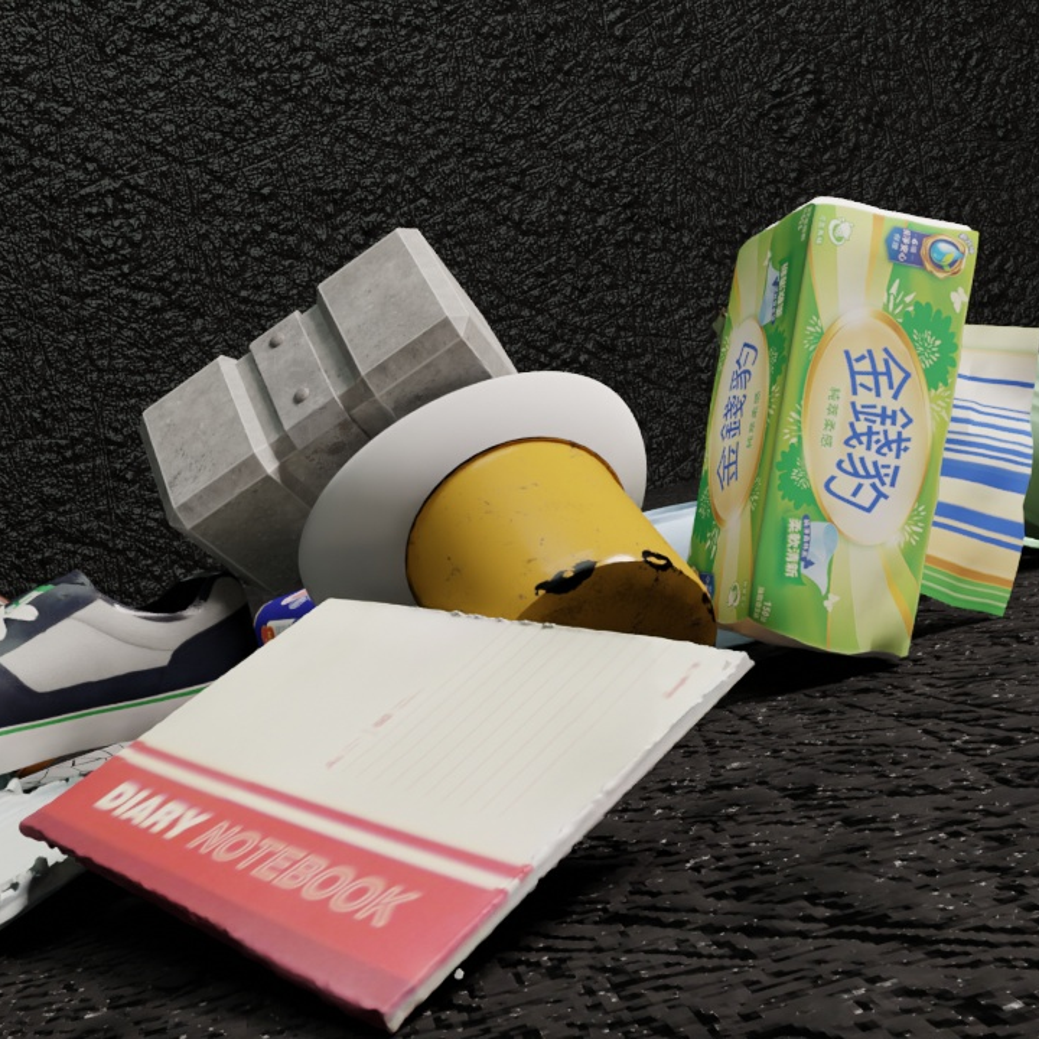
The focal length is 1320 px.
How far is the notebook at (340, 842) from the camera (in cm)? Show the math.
Opposite edges: (23, 828), (750, 663)
Physical span ≈ 23.6 cm
Span in pixels = √((750 − 23)² + (828 − 663)²) = 745 px
Distance = focal length × physical span ÷ span in pixels = 1320 × 23.6 ÷ 745 = 41.8 cm
